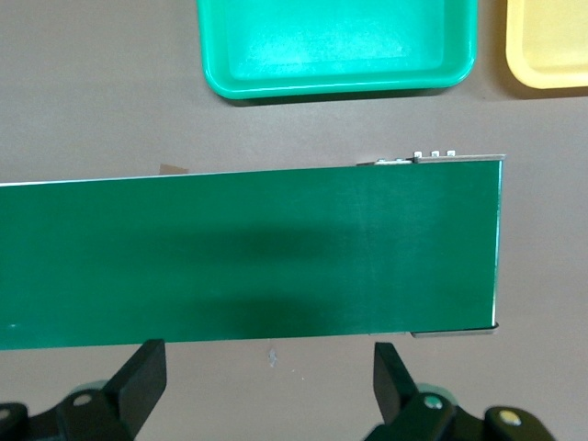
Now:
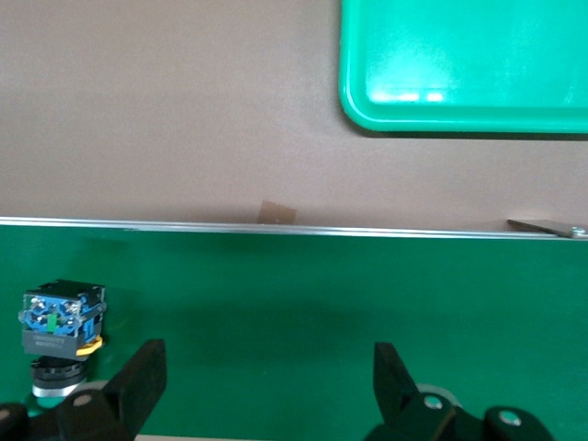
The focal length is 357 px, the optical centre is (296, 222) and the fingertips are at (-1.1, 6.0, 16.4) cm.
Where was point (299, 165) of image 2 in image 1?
[186, 133]
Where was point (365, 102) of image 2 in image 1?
[225, 78]
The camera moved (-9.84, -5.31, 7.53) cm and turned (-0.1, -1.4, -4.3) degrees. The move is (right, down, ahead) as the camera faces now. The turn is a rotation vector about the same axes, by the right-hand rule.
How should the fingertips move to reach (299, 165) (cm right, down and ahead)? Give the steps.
Same point in image 1: (186, 133)
Lens distortion: small
With the camera's turn undone = (186, 133) rotated by (0.1, 1.4, 4.3) degrees = (202, 125)
Parallax in x = 202 - 299 = -97 px
Pixels from centre = 202 - 296 = -94 px
Depth = (focal length * move right - pixels from centre * move ahead) / parallax = (357 * (-9.84) - (-94) * 7.53) / (-97) = (-3512.88 - (-707.82)) / (-97) = -2805.06 / (-97) = 28.9 cm
Right of the camera = (x - centre x) * depth / focal length = (299 - 296) * 28.9 / 357 = 0.2 cm
Down from the camera = (y - centre y) * depth / focal length = (165 - 222) * 28.9 / 357 = -4.6 cm
Offset = (right, down, depth) - fingertips = (0.2, -4.6, 28.9) - (-1.1, 6.0, 16.4) = (1.3, -10.6, 12.5) cm
Would closing now pinch that exact spot? no
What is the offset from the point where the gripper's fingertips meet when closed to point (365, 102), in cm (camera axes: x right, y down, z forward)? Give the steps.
Same point in image 1: (225, 78)
Lens distortion: small
With the camera's turn undone = (225, 78) rotated by (0.1, 1.4, 4.3) degrees = (245, 73)
Parallax in x = 245 - 365 = -120 px
Pixels from centre = 245 - 296 = -51 px
Depth = (focal length * move right - pixels from centre * move ahead) / parallax = (357 * (-9.84) - (-51) * 7.53) / (-120) = (-3512.88 - (-384.03)) / (-120) = -3128.85 / (-120) = 26.1 cm
Right of the camera = (x - centre x) * depth / focal length = (365 - 296) * 26.1 / 357 = 5.0 cm
Down from the camera = (y - centre y) * depth / focal length = (102 - 222) * 26.1 / 357 = -8.8 cm
Offset = (right, down, depth) - fingertips = (5.0, -8.8, 26.1) - (-1.1, 6.0, 16.4) = (6.1, -14.8, 9.7) cm
Would closing now pinch that exact spot? no
